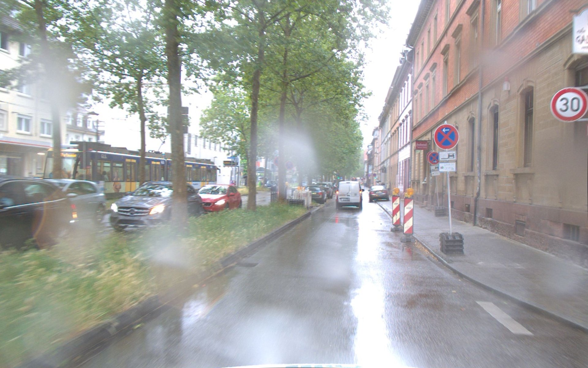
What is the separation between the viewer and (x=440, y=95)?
1036 inches

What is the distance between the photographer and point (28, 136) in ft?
129

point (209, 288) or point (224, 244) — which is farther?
point (224, 244)

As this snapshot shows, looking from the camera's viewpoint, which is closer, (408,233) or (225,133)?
(408,233)

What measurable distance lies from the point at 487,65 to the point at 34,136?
39.4m

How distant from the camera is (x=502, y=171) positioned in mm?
15081

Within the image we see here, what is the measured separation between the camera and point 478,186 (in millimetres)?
17840

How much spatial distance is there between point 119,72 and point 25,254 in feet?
65.8

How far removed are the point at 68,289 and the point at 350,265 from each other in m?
5.72

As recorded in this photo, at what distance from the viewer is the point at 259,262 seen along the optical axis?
10.4m

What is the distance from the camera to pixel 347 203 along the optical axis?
104 feet

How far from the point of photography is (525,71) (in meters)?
9.09

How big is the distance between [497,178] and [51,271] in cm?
1297

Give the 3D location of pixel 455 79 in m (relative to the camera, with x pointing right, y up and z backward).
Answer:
(7.18, 4.40, -22.66)

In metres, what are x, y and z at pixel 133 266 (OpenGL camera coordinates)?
(-2.21, -1.08, -6.62)

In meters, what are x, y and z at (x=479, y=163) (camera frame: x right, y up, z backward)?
(6.39, 0.59, -17.53)

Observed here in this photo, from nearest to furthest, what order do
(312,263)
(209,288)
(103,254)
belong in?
(103,254) < (209,288) < (312,263)

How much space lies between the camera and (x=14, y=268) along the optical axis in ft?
18.6

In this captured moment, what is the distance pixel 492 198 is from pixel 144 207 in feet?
35.7

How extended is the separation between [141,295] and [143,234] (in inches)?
229

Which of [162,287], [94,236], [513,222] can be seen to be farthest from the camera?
[513,222]

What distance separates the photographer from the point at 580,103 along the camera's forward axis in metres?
8.81

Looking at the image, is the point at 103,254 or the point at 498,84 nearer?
the point at 103,254
